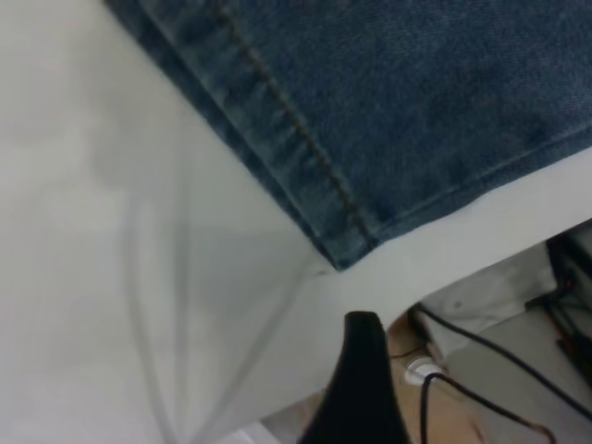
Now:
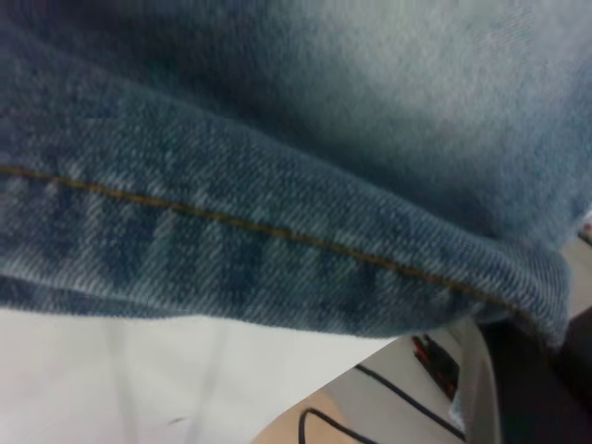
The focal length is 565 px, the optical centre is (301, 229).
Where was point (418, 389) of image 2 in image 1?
[555, 377]
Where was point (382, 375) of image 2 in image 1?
[515, 357]
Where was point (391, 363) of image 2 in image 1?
[526, 346]
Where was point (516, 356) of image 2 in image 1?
on the gripper
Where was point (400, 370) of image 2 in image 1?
[535, 355]
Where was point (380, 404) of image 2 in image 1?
[510, 387]
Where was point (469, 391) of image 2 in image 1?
on the gripper
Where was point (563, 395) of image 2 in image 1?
on the gripper
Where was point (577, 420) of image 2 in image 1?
on the gripper
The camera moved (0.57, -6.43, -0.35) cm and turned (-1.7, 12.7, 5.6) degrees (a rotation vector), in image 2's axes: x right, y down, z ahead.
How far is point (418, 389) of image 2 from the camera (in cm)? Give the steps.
In image 1: (555, 377)
Lens distortion: small
With the camera's turn undone = (555, 377) rotated by (1.7, -12.7, -5.6) degrees = (426, 332)
Parallax in y = 332 - 389 = -57 px
Pixels from centre = 332 - 229 = 103 px
Depth = (focal length * move down - pixels from centre * move ahead) / parallax = (565 * (-6.43) - 103 * (-0.35)) / (-57) = (-3632.95 - (-36.05)) / (-57) = -3596.9 / (-57) = 63.1 cm
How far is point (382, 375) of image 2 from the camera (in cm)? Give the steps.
In image 1: (515, 357)
Lens distortion: small
With the camera's turn undone = (515, 357) rotated by (1.7, -12.7, -5.6) degrees = (390, 318)
Parallax in y = 318 - 375 = -57 px
Pixels from centre = 318 - 229 = 89 px
Depth = (focal length * move down - pixels from centre * move ahead) / parallax = (565 * (-6.43) - 89 * (-0.35)) / (-57) = (-3632.95 - (-31.15)) / (-57) = -3601.8 / (-57) = 63.2 cm
